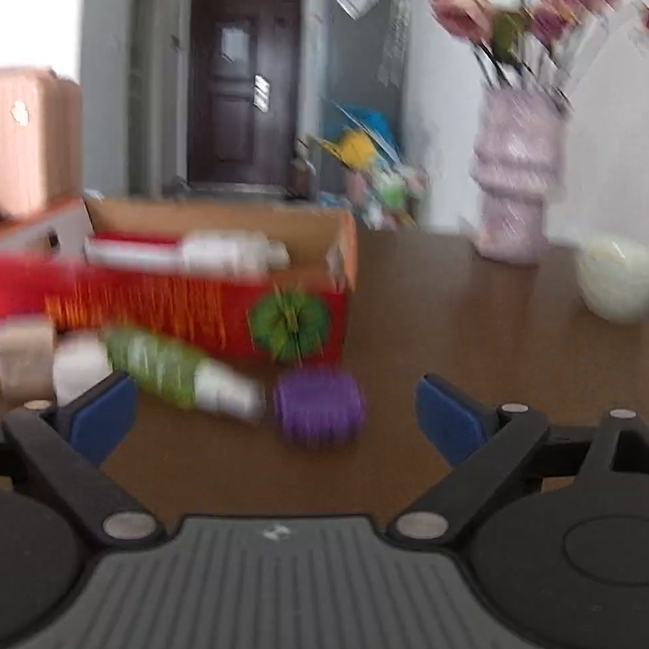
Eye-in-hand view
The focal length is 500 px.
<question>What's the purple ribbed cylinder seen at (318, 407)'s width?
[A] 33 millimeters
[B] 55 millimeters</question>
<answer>[B]</answer>
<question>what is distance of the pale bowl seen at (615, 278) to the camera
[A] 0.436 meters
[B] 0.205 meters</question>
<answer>[A]</answer>
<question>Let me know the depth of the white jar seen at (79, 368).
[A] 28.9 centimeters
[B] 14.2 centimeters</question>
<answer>[A]</answer>
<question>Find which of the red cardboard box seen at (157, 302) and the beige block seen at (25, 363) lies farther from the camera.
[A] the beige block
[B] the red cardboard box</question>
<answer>[B]</answer>
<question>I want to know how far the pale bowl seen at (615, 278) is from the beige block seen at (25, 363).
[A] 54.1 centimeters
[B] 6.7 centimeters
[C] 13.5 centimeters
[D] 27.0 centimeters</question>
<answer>[A]</answer>
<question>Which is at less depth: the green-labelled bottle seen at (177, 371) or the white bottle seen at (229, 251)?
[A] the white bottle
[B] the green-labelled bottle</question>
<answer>[B]</answer>
